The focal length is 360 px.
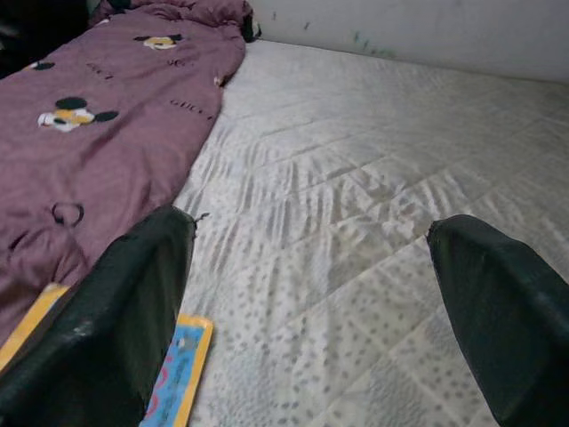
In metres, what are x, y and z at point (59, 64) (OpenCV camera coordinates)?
(-0.551, -0.355, 0.880)

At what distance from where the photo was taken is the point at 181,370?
364 millimetres

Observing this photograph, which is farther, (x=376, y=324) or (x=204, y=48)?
(x=204, y=48)

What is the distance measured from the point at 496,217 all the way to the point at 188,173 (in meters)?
0.557

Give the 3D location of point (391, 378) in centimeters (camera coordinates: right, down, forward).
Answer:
(11.6, 18.4, 39.6)

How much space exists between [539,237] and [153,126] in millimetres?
724

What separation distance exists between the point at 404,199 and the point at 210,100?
0.485 meters

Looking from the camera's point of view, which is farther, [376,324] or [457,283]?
[376,324]

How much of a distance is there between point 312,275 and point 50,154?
18.44 inches

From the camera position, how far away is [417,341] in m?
0.436

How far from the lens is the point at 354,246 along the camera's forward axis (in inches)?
21.59

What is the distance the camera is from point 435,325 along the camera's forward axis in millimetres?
456

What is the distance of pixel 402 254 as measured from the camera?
1.796ft

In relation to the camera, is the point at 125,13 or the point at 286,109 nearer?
the point at 286,109

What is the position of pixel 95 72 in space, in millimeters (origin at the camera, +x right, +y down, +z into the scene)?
(-458, -333, 872)

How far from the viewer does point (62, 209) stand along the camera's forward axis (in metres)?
0.477

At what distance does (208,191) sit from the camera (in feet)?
1.989

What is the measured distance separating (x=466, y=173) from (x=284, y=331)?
1.835 feet

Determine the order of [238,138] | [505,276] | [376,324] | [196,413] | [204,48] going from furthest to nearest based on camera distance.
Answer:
[204,48] → [238,138] → [376,324] → [196,413] → [505,276]

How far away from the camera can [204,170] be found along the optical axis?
0.652 m

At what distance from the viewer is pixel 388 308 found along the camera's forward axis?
0.467m

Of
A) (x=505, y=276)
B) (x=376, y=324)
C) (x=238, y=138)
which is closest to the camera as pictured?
(x=505, y=276)

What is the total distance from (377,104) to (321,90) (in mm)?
161
